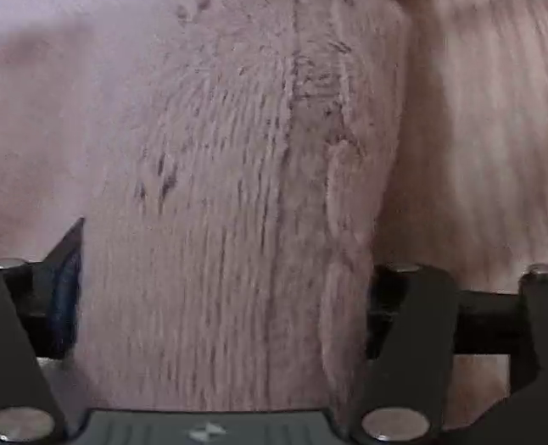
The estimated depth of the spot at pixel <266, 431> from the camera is 64 millimeters.
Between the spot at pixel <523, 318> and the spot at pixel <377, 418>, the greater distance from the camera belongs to the spot at pixel <523, 318>.
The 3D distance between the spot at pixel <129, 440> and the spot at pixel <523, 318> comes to 59 millimeters.
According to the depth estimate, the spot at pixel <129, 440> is 61 millimeters from the camera.
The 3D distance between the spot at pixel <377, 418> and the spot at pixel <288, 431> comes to 10 millimeters.
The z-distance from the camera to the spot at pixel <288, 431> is 64 millimeters.
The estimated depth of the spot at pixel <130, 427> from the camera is 63 millimeters.
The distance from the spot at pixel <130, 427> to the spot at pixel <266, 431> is 14 millimeters.
